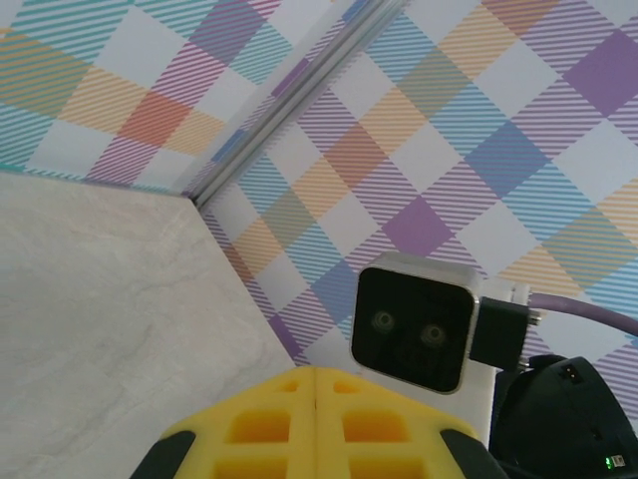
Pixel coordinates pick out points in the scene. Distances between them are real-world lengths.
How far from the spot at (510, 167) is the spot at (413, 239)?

Approximately 187 millimeters

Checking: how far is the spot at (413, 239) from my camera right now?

Approximately 667 millimeters

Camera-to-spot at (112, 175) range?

Approximately 633 millimeters

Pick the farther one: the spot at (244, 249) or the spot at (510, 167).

The spot at (244, 249)

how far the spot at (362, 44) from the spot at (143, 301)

Approximately 562 millimeters

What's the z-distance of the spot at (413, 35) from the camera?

Approximately 668 millimeters

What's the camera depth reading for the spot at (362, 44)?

Approximately 695 millimeters

